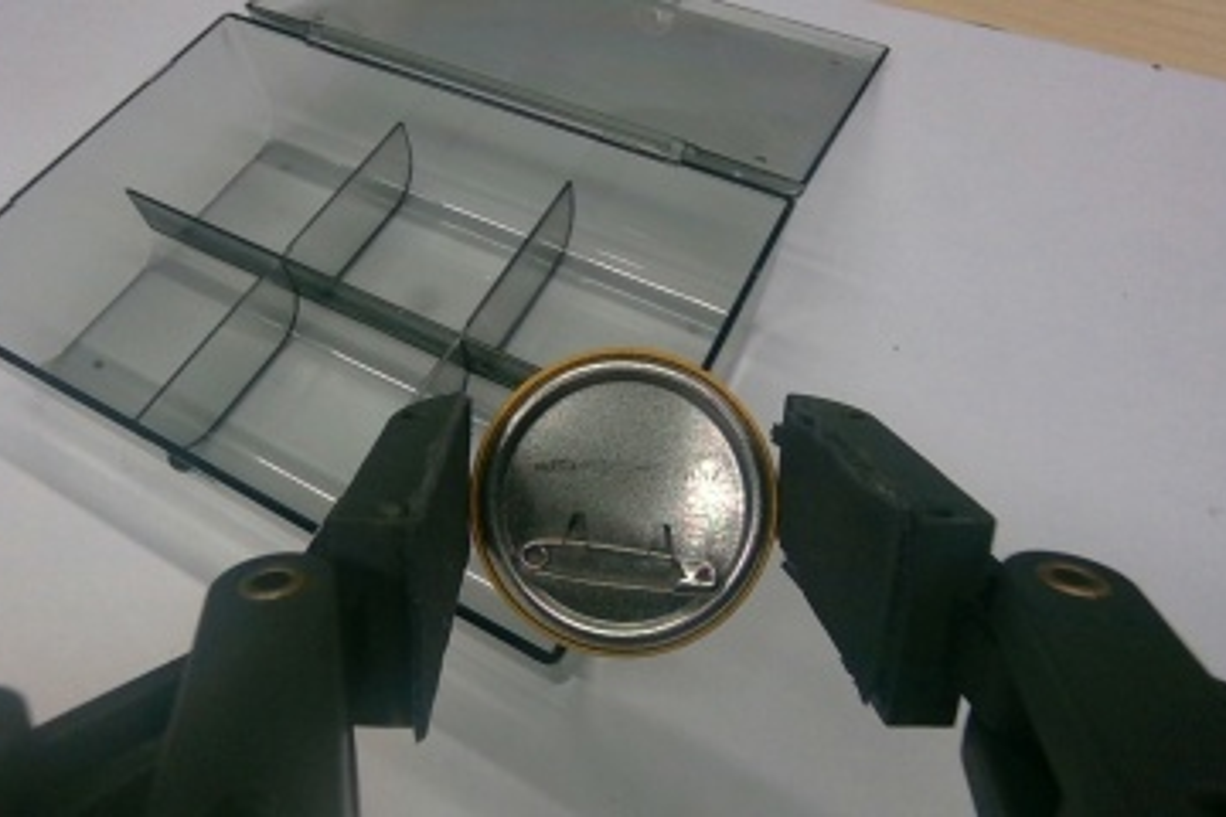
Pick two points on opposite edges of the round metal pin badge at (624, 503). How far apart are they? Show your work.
Physical span ≈ 3.9 cm
Opposite edges: (624, 352), (624, 655)
Span in pixels = 655 - 352 = 303 px
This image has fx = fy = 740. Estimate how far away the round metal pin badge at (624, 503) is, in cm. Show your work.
Distance from the camera = focal length · physical span / span in pixels = 740 · 3.9 / 303 = 9.5 cm
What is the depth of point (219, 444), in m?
0.200
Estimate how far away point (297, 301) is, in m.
0.214
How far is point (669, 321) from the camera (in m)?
0.213
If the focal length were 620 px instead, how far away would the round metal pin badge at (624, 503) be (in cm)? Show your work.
Distance from the camera = focal length · physical span / span in pixels = 620 · 3.9 / 303 = 8.0 cm
